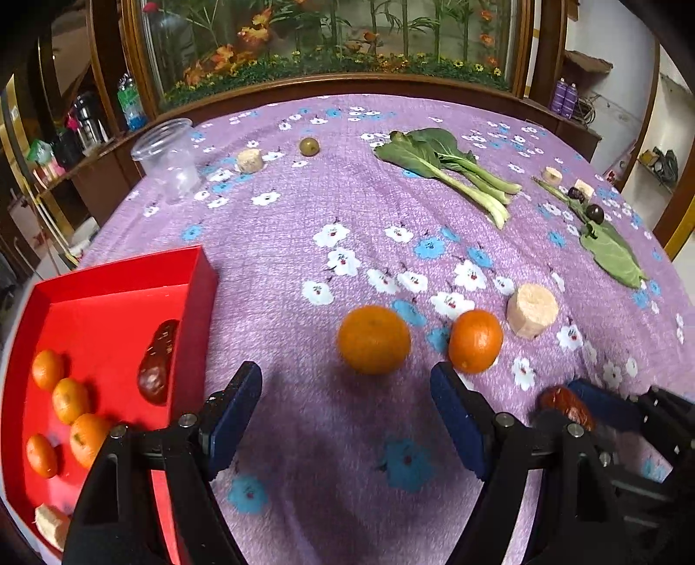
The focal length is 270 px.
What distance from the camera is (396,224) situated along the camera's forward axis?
207 mm

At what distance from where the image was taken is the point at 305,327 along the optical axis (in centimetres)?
15.4

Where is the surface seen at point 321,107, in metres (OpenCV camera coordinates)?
(-0.048, -0.349, 0.414)

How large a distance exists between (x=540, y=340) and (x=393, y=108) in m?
0.461

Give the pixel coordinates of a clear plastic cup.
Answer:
(167, 157)

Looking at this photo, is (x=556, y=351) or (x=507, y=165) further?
(x=507, y=165)

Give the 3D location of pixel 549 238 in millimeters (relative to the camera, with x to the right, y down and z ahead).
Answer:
(189, -51, 192)

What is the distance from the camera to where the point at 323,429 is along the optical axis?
119mm

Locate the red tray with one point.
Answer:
[113, 313]

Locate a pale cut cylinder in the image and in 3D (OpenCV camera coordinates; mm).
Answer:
(532, 311), at (110, 11, 130)

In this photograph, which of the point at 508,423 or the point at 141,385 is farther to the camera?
the point at 141,385

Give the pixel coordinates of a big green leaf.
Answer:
[615,257]

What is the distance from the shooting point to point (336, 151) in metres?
0.291

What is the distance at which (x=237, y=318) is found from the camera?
159mm

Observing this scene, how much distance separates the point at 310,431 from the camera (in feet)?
0.390

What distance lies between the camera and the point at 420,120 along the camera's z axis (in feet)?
1.233

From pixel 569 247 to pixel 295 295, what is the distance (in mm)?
253

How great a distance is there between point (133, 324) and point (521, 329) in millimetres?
264

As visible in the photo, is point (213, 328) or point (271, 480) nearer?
point (271, 480)

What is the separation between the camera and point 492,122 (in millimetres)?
404

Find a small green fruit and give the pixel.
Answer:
(309, 147)

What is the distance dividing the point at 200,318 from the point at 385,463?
0.130 m
